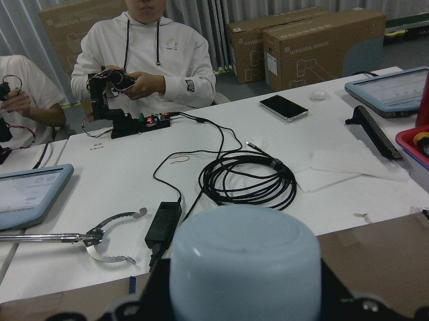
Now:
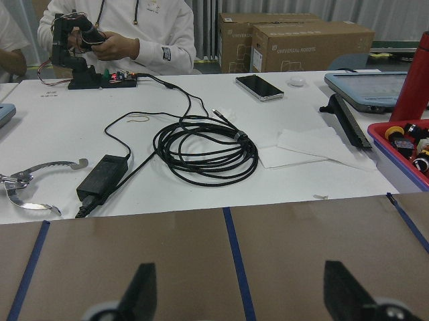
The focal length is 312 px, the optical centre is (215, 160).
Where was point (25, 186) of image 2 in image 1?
[100, 241]
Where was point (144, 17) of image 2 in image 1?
[165, 56]
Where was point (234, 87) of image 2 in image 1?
[259, 111]
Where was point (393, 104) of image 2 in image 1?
[417, 107]
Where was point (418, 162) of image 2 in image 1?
out of view
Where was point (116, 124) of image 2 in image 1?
[162, 168]
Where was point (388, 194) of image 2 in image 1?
[424, 211]
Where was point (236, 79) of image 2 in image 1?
[260, 102]
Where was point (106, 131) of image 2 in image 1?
[155, 176]
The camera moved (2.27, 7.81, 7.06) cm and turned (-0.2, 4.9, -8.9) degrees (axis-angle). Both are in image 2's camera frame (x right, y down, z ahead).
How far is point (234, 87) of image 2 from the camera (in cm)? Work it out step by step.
Match in image 1: (259, 111)
Lens distortion: small
Without the rotation = (259, 111) rotated by (0.2, -4.9, 8.9) degrees = (239, 116)
Disparity in y = 116 - 87 = 29 px
Pixels from centre = 116 - 160 = -44 px
Depth = (focal length * move down - pixels from centre * move ahead) / disparity = (312 * 7.81 - (-44) * 7.06) / 29 = (2436.72 - (-310.64)) / 29 = 2747.36 / 29 = 94.7 cm
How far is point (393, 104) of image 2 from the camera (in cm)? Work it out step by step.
Match in image 1: (417, 107)
Lens distortion: small
Without the rotation = (417, 107) rotated by (0.2, -4.9, 8.9) degrees = (387, 137)
Disparity in y = 137 - 104 = 33 px
Pixels from centre = 137 - 160 = -23 px
Depth = (focal length * move down - pixels from centre * move ahead) / disparity = (312 * 7.81 - (-23) * 7.06) / 33 = (2436.72 - (-162.38)) / 33 = 2599.1 / 33 = 78.8 cm
